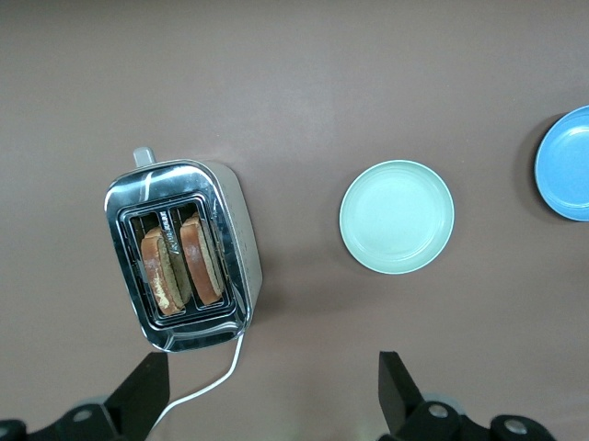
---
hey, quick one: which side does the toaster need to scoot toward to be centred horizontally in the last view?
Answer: right
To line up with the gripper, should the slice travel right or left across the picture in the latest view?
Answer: right
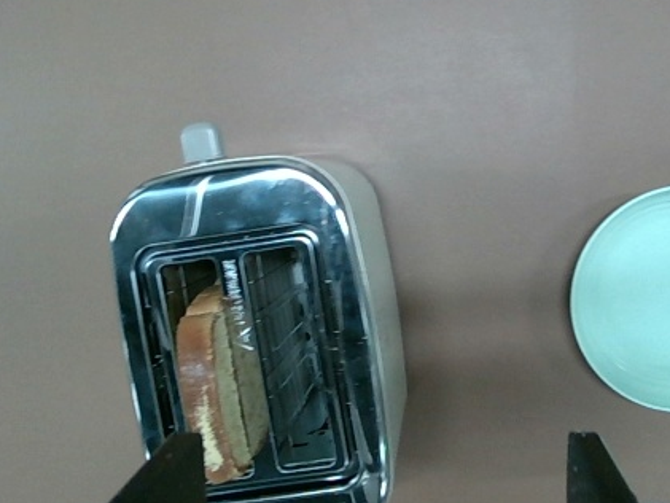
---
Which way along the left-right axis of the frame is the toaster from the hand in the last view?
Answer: left
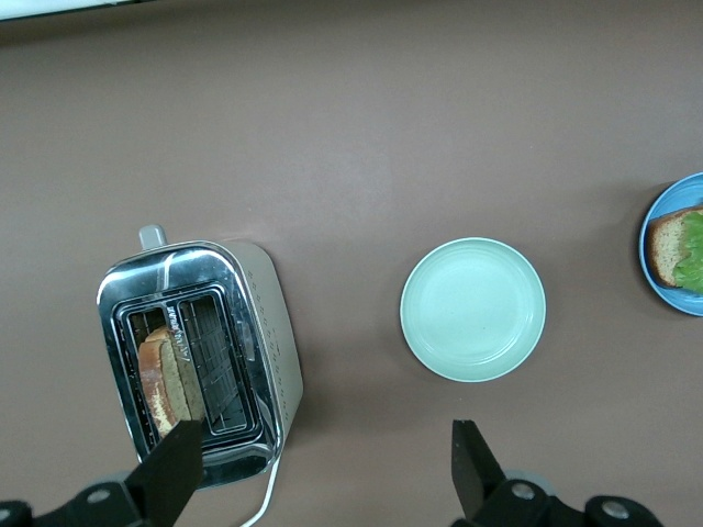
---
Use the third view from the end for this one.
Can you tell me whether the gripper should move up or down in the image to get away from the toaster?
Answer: down
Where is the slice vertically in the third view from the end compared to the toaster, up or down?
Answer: down
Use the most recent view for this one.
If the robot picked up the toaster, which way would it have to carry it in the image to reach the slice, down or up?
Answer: down
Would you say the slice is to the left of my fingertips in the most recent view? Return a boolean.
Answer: true
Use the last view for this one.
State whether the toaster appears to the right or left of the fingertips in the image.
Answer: left
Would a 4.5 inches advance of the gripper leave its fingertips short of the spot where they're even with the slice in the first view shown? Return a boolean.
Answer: true
